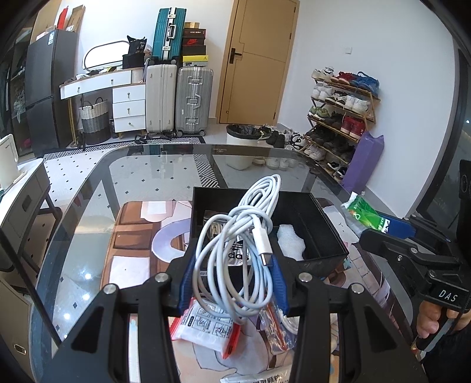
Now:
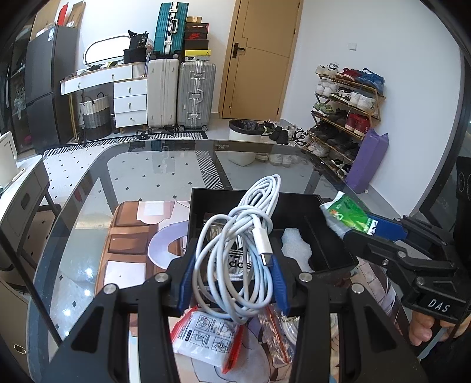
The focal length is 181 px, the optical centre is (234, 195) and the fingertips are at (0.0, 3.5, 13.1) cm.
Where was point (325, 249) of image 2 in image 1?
[318, 243]
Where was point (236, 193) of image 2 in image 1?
[237, 191]
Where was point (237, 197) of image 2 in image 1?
[237, 195]
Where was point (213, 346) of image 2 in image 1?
[213, 331]
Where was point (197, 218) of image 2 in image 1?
[198, 215]
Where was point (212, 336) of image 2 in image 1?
[213, 322]
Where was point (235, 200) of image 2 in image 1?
[235, 197]
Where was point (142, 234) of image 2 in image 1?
[146, 230]
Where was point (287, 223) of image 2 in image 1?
[282, 220]
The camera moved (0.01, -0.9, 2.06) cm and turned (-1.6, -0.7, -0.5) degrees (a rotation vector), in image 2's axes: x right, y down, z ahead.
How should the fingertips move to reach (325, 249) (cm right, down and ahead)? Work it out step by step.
Same point in image 1: (318, 243)
Lens distortion: too large to triangulate
Estimated depth ≈ 21.1 cm
Right of the camera ≈ 12.0 cm
Down from the camera ≈ 7.2 cm
Offset = (right, down, depth) − fingertips = (12.0, 7.2, 21.1) − (0.0, 3.5, 13.1) = (12.0, 3.7, 8.0) cm
Between the fingers? no
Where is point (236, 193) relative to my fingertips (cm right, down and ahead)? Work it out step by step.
Same point in image 1: (237, 191)
Lens distortion: small
Without the rotation = (237, 191) rotated by (1.6, 0.7, 0.5) degrees = (239, 186)
Disparity in y = 186 − 193 = -7 px, too small to triangulate
Estimated depth ≈ 22.1 cm
Right of the camera = (x − centre x) × depth / focal length = (236 − 234) × 22.1 / 181 = 0.2 cm
Down from the camera = (y − centre y) × depth / focal length = (193 − 195) × 22.1 / 181 = -0.2 cm
Offset = (right, down, depth) − fingertips = (0.2, -0.2, 22.1) − (0.0, 3.5, 13.1) = (0.2, -3.7, 9.0) cm
Between the fingers? no
